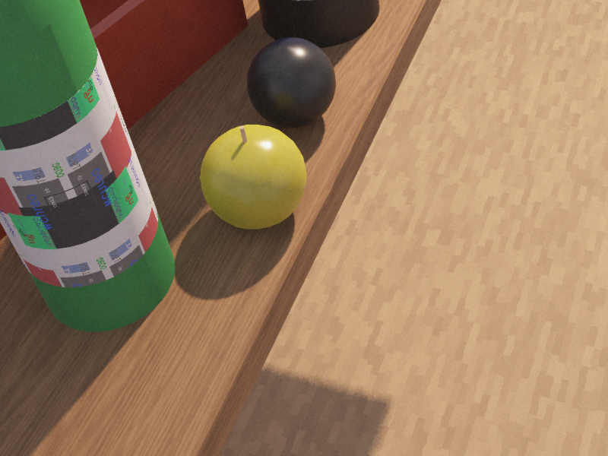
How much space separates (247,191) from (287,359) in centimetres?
82.1

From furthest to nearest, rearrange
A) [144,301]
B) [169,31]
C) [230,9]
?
[230,9]
[169,31]
[144,301]

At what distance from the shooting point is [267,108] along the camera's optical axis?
0.553 meters

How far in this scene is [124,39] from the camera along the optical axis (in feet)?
1.865

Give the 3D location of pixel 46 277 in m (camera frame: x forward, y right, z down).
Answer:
(0.461, -0.133, 0.026)

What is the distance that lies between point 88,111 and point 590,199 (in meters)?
1.148

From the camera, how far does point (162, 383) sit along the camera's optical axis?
0.463m

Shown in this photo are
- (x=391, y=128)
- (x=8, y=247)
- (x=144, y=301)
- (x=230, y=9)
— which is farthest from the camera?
(x=391, y=128)

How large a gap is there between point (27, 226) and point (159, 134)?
0.182 meters

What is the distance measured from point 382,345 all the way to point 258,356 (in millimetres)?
808

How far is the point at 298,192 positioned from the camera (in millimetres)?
504

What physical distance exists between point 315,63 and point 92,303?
0.198 meters

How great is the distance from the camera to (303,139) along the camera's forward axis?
0.574 m

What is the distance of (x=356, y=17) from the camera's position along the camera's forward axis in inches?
24.72

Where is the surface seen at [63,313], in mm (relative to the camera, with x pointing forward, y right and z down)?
(486, -131, 46)

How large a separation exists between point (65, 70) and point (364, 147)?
0.255 m

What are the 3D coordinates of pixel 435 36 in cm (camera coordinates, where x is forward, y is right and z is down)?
(174.0, 25.5, -37.3)

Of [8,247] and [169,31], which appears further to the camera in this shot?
[169,31]

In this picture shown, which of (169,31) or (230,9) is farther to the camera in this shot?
(230,9)

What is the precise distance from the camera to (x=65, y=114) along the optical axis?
15.33 inches

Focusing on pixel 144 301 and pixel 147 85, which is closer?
pixel 144 301

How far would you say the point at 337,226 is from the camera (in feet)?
4.727

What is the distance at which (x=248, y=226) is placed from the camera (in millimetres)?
507
